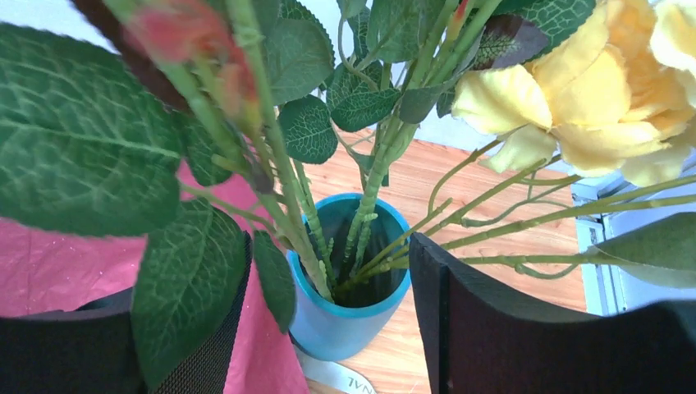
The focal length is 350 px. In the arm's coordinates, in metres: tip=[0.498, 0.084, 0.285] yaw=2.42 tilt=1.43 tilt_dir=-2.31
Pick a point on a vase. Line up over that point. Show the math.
Vase: at (339, 330)
Spot straight below the gripper: (324, 273)
Offset right in the image ~ 0.012 m
Offset up in the image ~ -0.020 m
Image right, in the arm's axes = (cos(yaw), sin(yaw)) = (cos(2.42), sin(2.42)) = (-0.751, 0.661)
Image up, in the arm's axes = (-sin(yaw), cos(yaw)) = (-0.661, -0.751)
Move = offset right * image right + offset up * image up = 0.012 * (-0.751, 0.661) + (-0.020) * (-0.661, -0.751) = (0.004, 0.023) m
Target = tip + move = (0.498, 0.084) + (0.004, 0.023) = (0.502, 0.107) m
Distance to move = sqrt(0.004**2 + 0.023**2) = 0.023 m
Lined up before the move (within 0.02 m)? 0.023 >= 0.02, so no
